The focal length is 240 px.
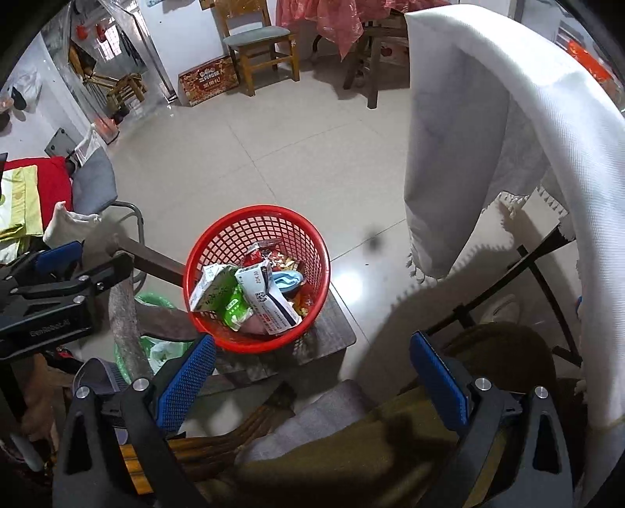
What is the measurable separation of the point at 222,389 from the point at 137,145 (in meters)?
1.82

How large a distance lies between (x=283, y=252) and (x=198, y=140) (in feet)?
3.75

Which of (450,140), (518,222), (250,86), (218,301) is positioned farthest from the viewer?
(250,86)

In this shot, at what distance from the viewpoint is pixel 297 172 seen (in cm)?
93.4

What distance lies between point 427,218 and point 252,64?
1828mm

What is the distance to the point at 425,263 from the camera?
401 millimetres

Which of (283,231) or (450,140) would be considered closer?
(450,140)

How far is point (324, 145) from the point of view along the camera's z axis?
3.267 feet

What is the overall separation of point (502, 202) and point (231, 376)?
1236 millimetres

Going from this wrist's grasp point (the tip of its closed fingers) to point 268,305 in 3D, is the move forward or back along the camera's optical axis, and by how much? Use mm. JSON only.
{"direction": "forward", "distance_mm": 171}

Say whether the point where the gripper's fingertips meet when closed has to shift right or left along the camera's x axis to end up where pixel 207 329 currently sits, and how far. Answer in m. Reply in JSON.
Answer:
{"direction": "left", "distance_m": 0.138}

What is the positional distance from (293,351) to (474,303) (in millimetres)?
455

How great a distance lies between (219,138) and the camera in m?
1.09

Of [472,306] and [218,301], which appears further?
[472,306]

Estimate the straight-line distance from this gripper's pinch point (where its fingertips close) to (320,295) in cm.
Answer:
15.3

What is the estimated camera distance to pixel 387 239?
2.611 feet

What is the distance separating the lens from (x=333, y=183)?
90.1 centimetres

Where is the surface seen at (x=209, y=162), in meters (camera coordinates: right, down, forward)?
(-0.514, -0.504, 1.013)

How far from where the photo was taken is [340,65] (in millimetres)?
1421

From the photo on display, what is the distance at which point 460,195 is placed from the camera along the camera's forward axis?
0.705 feet

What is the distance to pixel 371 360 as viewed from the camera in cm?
65.4

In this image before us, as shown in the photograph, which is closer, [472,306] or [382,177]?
[472,306]

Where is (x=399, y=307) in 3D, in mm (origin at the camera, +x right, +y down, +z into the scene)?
(262, 129, 707)

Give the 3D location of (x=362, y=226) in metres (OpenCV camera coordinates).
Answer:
(0.168, -0.137, 0.819)

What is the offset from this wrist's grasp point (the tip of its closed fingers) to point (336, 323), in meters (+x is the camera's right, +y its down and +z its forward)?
(0.041, 0.074, 0.321)

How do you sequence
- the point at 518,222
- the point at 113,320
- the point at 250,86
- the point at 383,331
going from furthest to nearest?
the point at 250,86 → the point at 518,222 → the point at 383,331 → the point at 113,320

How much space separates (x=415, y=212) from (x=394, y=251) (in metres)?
0.51
